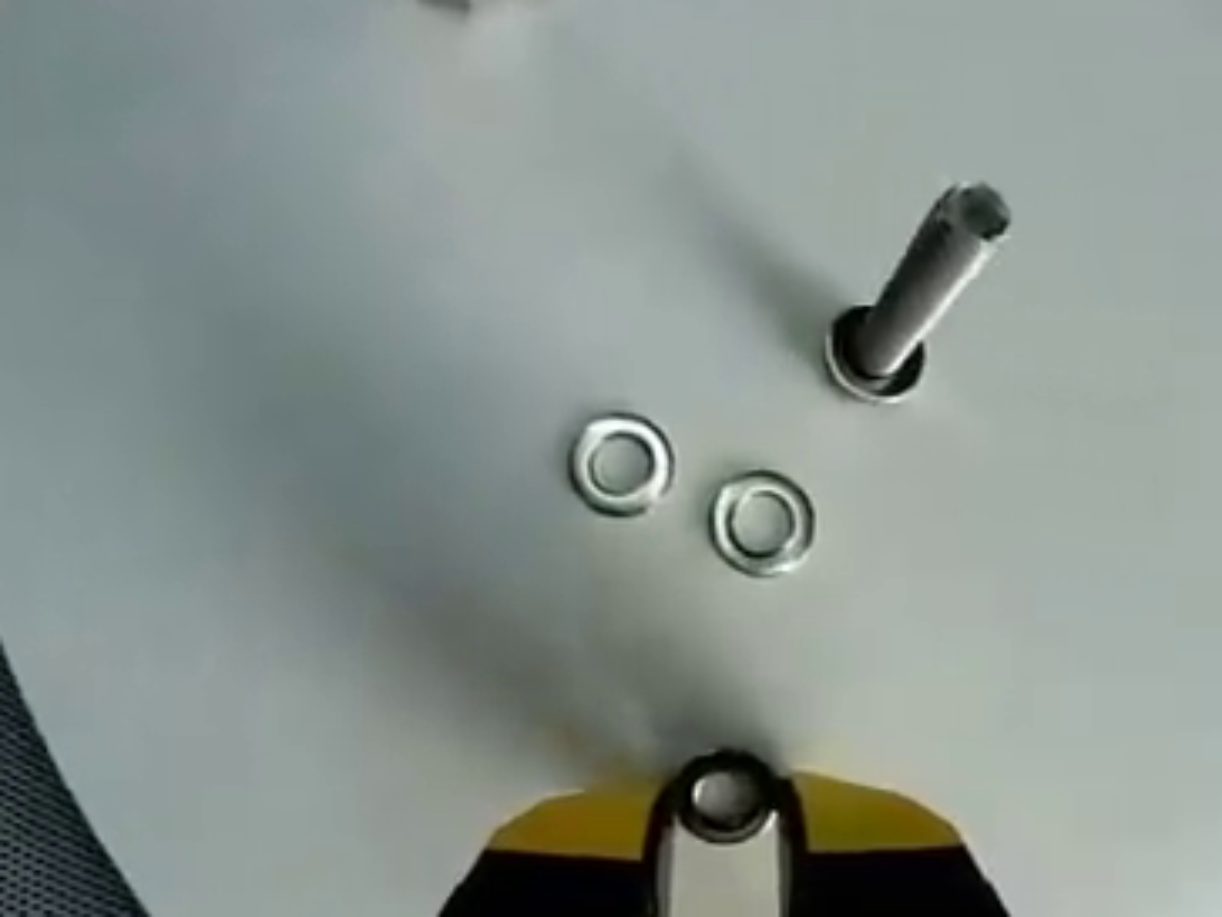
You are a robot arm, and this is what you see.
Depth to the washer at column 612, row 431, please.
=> Its depth is about 12.8 cm.
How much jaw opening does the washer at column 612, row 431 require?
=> 1.8 cm, roughly.
